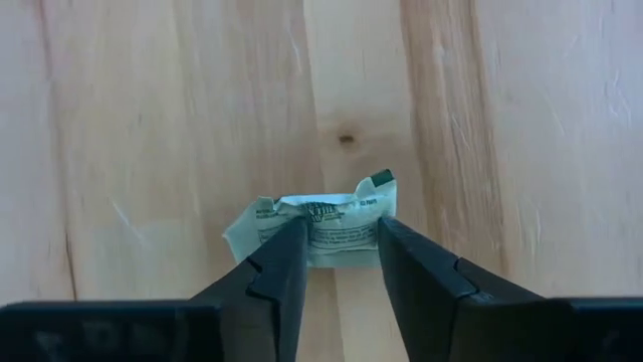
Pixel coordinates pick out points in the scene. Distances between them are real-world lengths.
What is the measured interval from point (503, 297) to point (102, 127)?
118 millimetres

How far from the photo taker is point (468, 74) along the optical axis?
0.099 m

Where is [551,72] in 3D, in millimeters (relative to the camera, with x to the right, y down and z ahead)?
(70, -32, 98)

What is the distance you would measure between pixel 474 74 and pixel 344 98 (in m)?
0.040

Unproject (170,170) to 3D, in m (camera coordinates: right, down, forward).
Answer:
(-0.048, -0.003, 0.104)

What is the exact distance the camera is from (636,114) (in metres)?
0.098

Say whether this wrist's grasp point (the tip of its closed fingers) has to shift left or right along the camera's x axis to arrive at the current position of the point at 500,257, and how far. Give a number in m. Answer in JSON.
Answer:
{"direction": "right", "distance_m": 0.047}

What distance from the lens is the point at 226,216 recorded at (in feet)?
0.344

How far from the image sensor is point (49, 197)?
0.106m

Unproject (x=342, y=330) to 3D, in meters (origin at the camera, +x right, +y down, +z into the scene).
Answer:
(0.007, 0.049, 0.107)

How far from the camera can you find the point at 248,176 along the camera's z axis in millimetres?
104

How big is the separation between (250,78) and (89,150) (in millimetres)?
57

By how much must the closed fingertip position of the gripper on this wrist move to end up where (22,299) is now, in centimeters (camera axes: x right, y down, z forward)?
(-11.0, 2.2, 0.0)

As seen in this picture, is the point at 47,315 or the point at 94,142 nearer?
the point at 47,315

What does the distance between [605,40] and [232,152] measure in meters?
0.117

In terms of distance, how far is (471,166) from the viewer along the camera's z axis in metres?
0.101

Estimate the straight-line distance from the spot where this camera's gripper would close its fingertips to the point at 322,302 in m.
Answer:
0.024

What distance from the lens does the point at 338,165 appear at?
0.102 metres

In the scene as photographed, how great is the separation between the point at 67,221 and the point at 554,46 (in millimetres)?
163

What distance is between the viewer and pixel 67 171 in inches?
4.14

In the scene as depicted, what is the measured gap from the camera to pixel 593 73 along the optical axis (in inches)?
3.84

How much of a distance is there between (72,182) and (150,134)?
31mm

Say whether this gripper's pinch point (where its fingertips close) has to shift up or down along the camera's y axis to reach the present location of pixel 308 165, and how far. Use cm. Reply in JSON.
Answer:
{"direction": "up", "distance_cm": 2.3}

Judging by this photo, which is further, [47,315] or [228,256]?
[228,256]
